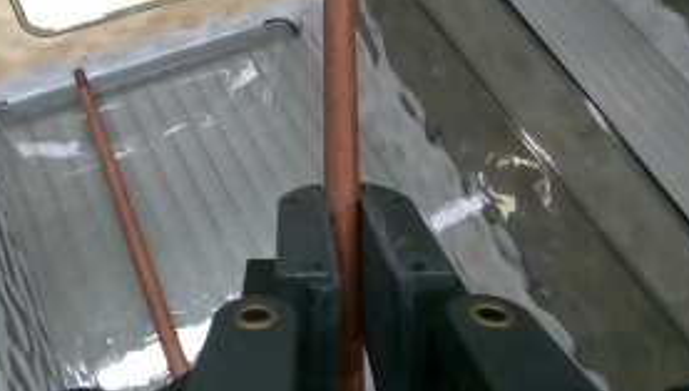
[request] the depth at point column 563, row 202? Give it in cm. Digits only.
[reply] 15.9
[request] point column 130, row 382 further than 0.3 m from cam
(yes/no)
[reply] no
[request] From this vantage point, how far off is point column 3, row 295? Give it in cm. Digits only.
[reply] 14.5
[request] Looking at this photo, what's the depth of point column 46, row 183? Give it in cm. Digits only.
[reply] 20.2
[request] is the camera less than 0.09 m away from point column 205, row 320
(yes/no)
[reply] no
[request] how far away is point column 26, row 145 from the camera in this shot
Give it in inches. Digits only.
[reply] 8.2
